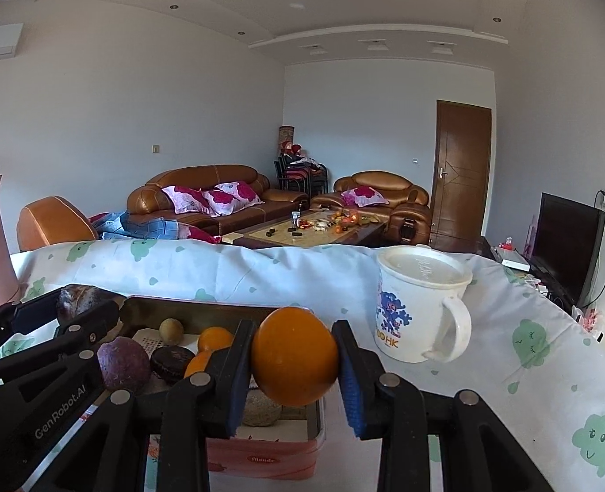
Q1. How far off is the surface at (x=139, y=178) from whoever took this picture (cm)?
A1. Roughly 244 cm from the viewpoint.

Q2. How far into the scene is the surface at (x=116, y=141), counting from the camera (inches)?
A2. It's roughly 83 in from the lens.

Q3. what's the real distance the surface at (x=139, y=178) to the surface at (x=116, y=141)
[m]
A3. 0.49 m

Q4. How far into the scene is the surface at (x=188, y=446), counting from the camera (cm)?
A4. The camera is 5 cm from the surface at (x=188, y=446).

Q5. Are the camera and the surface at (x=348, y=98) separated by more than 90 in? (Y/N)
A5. Y

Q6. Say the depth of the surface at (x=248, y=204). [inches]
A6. I'd say 118 in.

